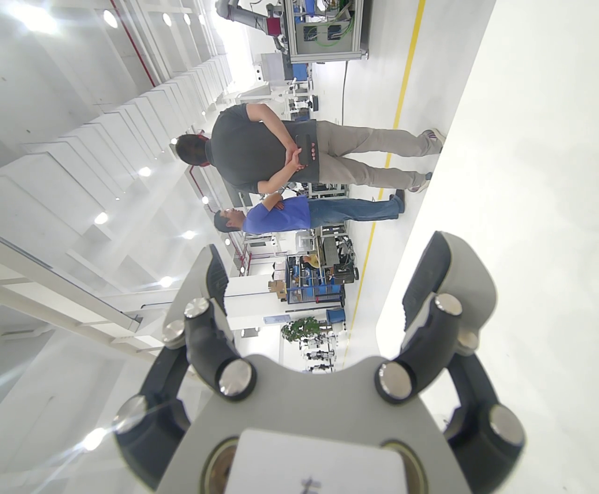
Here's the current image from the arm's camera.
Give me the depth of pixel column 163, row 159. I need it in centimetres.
395.5 centimetres or so.
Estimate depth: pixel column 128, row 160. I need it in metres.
Approximately 2.647 metres.
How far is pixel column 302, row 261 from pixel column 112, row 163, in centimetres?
roughly 395.7 centimetres
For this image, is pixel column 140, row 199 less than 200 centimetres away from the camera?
no
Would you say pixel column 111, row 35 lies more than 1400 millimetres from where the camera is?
yes
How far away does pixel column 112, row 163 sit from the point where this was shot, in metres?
Somewhere near 2.451 metres.
